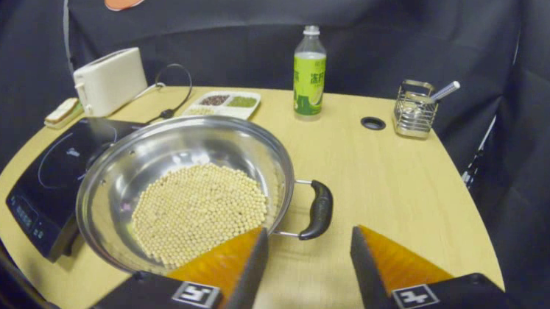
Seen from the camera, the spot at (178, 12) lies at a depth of 613 millimeters.
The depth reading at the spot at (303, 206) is 301 millimeters.
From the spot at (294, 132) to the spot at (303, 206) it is 202 millimeters.
